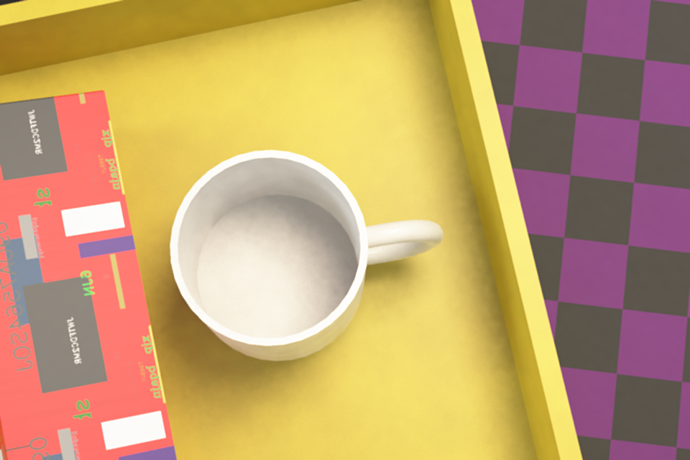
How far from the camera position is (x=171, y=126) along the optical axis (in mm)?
717

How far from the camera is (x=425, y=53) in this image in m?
0.723

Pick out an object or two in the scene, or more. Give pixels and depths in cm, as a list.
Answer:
- mug (280, 253): 70.2 cm

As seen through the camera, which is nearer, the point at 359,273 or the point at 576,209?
the point at 359,273

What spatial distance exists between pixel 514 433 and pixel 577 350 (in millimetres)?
52

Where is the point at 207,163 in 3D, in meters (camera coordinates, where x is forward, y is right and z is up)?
(0.714, -0.070, 0.034)

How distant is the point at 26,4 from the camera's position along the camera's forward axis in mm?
652

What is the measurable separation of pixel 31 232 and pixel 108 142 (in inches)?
2.15

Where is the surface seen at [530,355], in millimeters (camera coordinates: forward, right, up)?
(640, 84, -57)

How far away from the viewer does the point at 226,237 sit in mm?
703

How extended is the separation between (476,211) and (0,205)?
0.234 meters

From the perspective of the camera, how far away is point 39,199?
0.632 m

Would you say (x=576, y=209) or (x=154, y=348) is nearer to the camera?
(x=154, y=348)

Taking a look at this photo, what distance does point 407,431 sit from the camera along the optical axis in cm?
69.2

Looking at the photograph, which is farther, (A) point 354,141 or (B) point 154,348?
(A) point 354,141

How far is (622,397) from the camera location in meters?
0.698

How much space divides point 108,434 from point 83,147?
0.130 m

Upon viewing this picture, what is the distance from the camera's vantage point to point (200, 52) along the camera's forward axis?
72.3 cm
